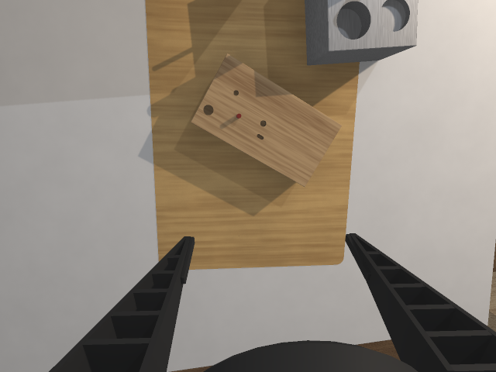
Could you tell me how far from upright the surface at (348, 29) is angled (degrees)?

roughly 90 deg

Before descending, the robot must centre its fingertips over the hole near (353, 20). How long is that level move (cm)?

roughly 18.8 cm

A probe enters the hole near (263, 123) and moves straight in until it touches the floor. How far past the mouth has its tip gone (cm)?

roughly 0.9 cm

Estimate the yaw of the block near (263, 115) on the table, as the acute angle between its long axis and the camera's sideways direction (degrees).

roughly 30 deg

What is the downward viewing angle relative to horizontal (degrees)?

roughly 77 deg

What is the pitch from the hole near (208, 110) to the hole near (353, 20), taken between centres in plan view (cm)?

roughly 16.3 cm

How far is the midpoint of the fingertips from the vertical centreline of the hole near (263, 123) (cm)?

roughly 6.5 cm

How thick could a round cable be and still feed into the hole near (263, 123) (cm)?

roughly 0.7 cm

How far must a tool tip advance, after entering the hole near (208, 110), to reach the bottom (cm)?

roughly 1.1 cm

